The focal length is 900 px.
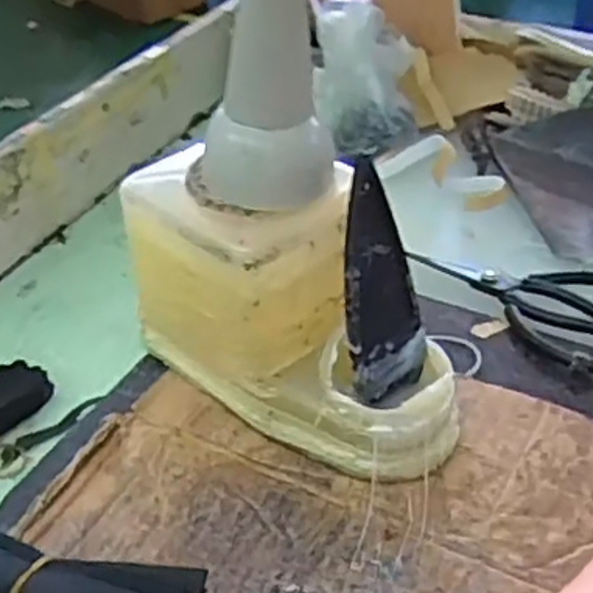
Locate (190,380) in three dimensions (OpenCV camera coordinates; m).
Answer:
(-0.064, 0.051, 0.541)

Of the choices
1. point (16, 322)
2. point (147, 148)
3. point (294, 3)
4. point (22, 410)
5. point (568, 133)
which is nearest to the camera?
point (294, 3)

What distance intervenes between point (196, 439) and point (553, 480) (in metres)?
0.20

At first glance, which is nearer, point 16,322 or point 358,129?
point 16,322

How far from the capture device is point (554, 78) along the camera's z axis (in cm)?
75.5

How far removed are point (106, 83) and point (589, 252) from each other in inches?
15.54

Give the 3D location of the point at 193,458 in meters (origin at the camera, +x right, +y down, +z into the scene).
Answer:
(-0.057, 0.090, 0.493)

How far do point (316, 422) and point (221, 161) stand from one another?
0.489 ft

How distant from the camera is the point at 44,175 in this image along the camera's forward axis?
0.70m

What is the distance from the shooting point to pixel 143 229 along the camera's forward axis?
0.50 metres

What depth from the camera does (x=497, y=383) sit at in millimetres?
537

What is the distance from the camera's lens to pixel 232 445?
0.50 metres

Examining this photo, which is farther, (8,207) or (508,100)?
(508,100)

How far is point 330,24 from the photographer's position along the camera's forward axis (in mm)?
742

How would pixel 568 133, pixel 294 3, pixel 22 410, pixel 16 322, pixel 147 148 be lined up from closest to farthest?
pixel 294 3 < pixel 22 410 < pixel 16 322 < pixel 568 133 < pixel 147 148

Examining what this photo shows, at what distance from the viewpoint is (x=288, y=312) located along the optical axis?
482mm

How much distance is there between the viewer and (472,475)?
0.48 metres

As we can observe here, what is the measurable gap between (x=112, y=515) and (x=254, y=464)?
81 millimetres

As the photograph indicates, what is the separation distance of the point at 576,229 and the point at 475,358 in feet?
0.52

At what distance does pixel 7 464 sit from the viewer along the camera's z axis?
0.54m

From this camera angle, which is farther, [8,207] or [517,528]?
[8,207]

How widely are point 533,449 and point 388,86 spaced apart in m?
0.39

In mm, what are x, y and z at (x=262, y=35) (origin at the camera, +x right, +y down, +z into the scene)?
(-17, -131, 463)
